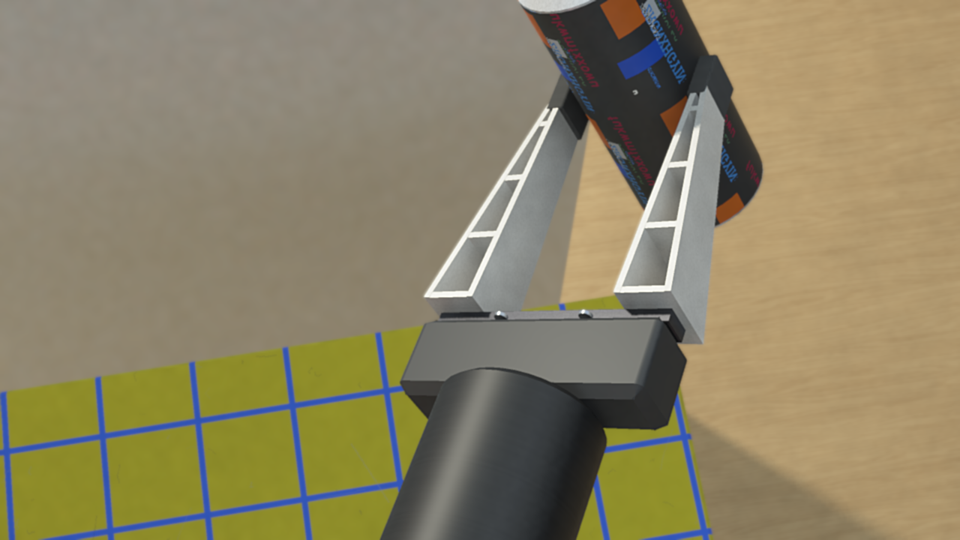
**Estimate how far from the lens the point at (450, 454) is. Roughly is fine.**
0.45 metres

**depth from camera for the point at (571, 27)
Roughly is fine.**
0.52 metres

**What's the z-distance of the point at (727, 522) from the camera? Roughly is fine.**
1.62 metres

**In terms of distance from the camera, by what margin does the point at (866, 17) exceed the point at (175, 118)? Roughly is fine.**
0.84 metres

**what is distance of the point at (463, 485) to the camera
Roughly is fine.**
0.44 metres

**The point at (866, 17) from the point at (463, 485), distance? Roughly is fine.**
1.52 metres

